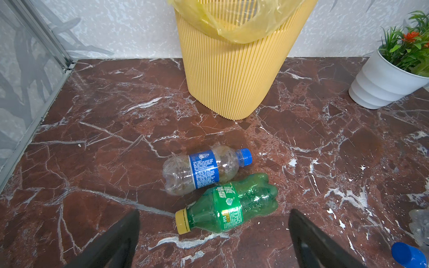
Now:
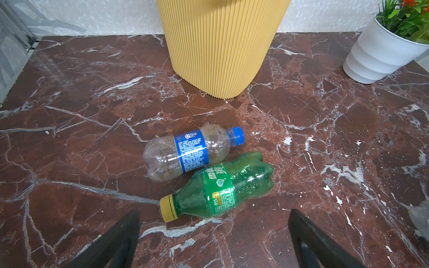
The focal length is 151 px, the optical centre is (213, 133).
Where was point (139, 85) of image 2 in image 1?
[158, 105]
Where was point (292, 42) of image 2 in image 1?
[299, 67]
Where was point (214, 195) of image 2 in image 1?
[223, 213]
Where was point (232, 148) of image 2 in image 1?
[241, 168]
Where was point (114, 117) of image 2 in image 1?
[136, 133]
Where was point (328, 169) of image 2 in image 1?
[332, 192]
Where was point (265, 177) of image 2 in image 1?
[270, 198]
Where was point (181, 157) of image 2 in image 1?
[195, 175]
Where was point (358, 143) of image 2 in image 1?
[363, 168]
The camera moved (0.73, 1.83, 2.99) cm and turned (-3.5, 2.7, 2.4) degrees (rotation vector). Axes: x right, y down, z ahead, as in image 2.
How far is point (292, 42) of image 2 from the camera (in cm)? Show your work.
Match in image 1: (299, 67)
Lens distortion: small, but non-square pixels can throw off triangulation
Estimated depth ≈ 48.1 cm
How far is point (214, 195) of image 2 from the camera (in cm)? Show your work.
Match in image 1: (223, 213)
Lens distortion: small, but non-square pixels can throw off triangulation
Estimated depth ≈ 18.7 cm
